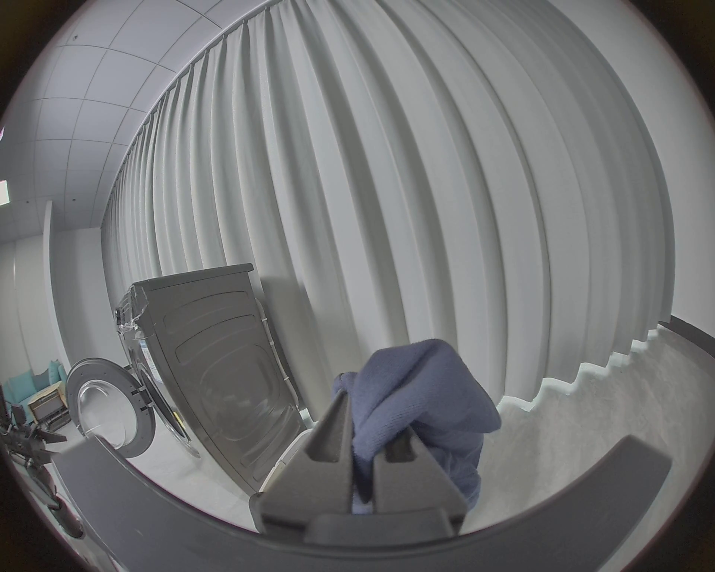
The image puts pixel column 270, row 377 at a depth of 62.4 cm.
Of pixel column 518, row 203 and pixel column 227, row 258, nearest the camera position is pixel column 518, row 203.
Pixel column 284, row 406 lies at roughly 64.3 cm from the camera.
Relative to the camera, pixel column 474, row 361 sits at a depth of 64.7 cm.
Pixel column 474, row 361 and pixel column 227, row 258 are 117.6 cm apart.
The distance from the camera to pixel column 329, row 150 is 63.0 cm.
